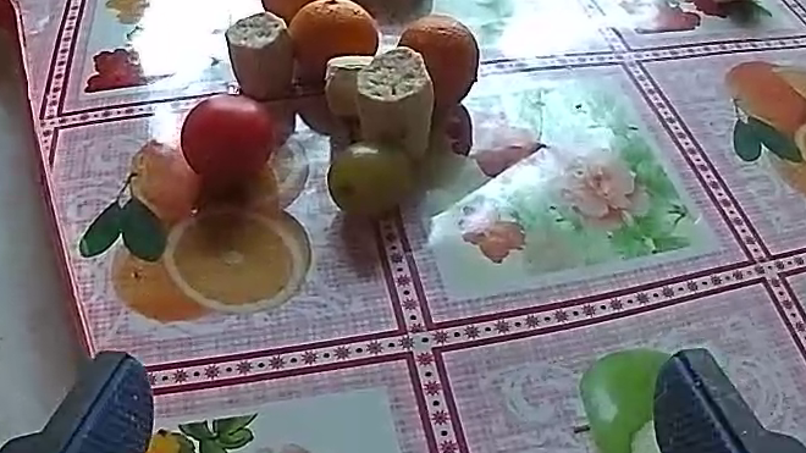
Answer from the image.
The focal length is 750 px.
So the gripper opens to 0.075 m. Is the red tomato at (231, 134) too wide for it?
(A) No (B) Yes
A

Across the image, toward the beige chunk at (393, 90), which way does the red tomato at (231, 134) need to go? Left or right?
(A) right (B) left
A

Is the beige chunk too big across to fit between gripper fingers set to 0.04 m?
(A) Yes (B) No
B

